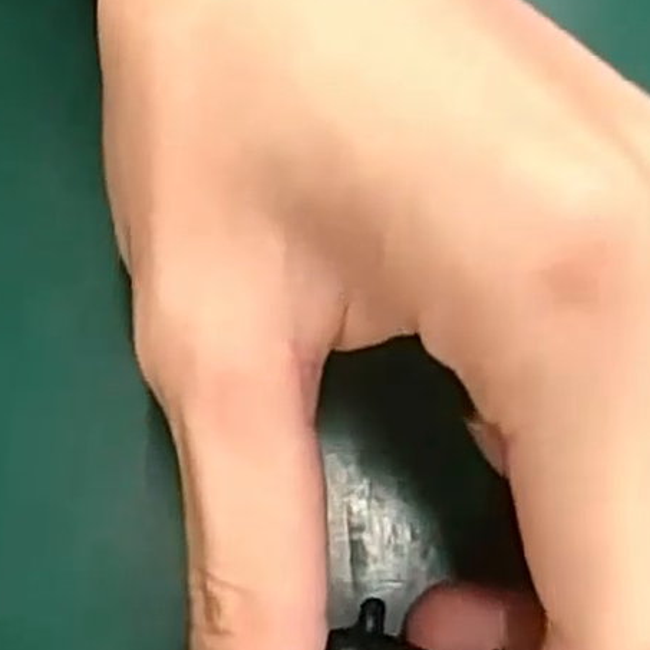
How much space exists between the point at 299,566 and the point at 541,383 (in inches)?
1.67

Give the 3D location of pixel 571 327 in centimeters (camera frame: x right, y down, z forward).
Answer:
(2.6, 0.0, 10.4)

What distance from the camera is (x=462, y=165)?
0.108 metres

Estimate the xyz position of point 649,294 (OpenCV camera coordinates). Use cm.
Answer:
(3.4, -0.3, 10.6)

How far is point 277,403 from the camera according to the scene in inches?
5.14

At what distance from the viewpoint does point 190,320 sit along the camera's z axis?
0.130 metres

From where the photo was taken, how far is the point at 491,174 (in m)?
0.107

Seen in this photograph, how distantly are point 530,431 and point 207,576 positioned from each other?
4.8 cm

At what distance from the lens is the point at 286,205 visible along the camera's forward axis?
0.404 feet

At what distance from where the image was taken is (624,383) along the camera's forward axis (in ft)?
0.350

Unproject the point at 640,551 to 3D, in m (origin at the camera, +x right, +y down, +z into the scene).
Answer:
(0.035, 0.025, 0.112)

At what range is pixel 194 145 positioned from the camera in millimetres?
126

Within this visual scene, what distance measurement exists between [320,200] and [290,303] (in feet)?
0.050

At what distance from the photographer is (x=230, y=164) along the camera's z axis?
0.125 m

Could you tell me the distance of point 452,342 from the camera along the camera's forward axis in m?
0.111
